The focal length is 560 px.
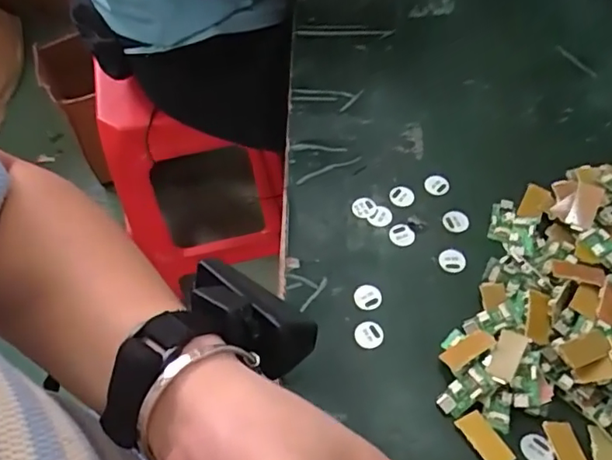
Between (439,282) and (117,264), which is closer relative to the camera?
(117,264)

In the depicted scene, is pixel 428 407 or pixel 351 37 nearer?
pixel 428 407

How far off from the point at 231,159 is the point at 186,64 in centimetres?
57.1

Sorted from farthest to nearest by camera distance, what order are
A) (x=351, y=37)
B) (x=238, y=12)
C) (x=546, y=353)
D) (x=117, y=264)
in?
(x=238, y=12) → (x=351, y=37) → (x=546, y=353) → (x=117, y=264)

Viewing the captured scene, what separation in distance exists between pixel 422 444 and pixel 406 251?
12.7 cm

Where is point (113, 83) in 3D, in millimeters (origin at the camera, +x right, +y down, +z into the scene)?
(-295, -224, 856)

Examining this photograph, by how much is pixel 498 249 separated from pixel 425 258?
0.05 meters

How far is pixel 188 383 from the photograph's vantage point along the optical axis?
0.742ft

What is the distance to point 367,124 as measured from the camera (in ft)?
1.49

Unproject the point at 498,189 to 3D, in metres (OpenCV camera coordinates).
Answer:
(0.138, -0.029, 0.402)

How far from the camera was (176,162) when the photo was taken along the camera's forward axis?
135.7 centimetres

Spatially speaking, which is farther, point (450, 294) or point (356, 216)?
point (356, 216)

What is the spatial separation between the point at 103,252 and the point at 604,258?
0.984 ft

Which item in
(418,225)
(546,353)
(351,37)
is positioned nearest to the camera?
(546,353)

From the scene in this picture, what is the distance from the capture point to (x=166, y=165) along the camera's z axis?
136.0cm

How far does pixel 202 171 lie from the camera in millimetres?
1389

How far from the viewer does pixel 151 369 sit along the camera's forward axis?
0.23 meters

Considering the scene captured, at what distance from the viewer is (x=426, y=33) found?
1.731 ft

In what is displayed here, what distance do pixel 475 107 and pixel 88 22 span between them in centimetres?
58.4

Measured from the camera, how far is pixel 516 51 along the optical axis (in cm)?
49.4

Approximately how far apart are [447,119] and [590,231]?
0.14m

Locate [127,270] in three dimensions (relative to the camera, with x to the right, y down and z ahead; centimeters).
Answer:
(-9.1, 2.0, 28.5)

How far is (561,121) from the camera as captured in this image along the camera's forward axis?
1.484ft
